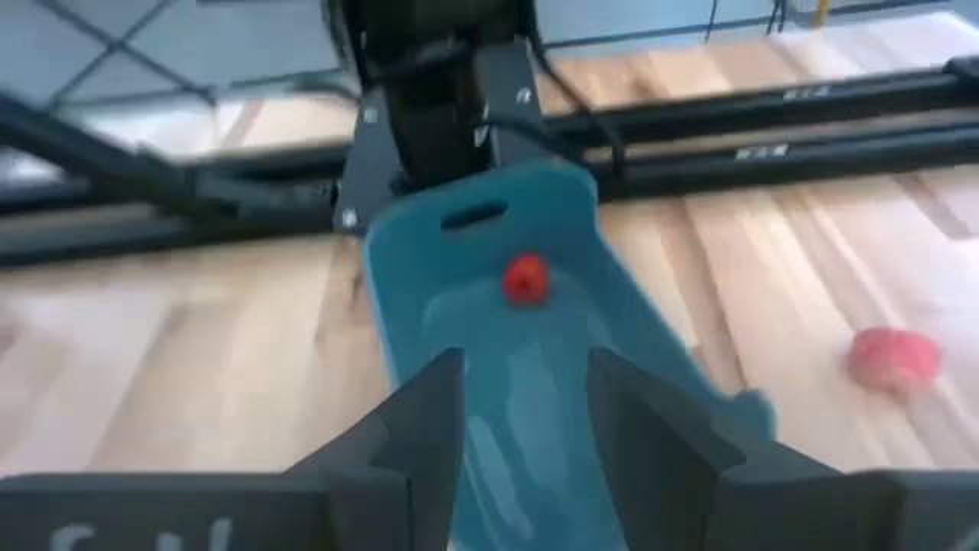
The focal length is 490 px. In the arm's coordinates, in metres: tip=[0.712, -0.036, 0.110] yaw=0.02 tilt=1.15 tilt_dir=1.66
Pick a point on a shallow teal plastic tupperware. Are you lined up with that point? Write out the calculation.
Shallow teal plastic tupperware: pixel (531, 498)
Spot straight below the gripper: (554, 520)
Offset right in the picture ≈ -0.008 m
Offset up in the picture ≈ 0.008 m
Picture right, in the arm's axes = (cos(yaw), sin(yaw)) = (cos(0.02), sin(0.02)) = (1.000, 0.020)
Picture up, in the arm's axes = (-sin(yaw), cos(yaw)) = (-0.020, 1.000)
Move = offset right × picture right + offset up × picture up = -0.008 × (1.000, 0.020) + 0.008 × (-0.020, 1.000) = (-0.008, 0.008) m
Target = tip + move = (0.712, -0.036) + (-0.008, 0.008) = (0.704, -0.028) m
Length of the move = √((-0.008)² + 0.008²) = 0.011 m
Lined up (within 0.02 m)? 0.011 < 0.02, so yes
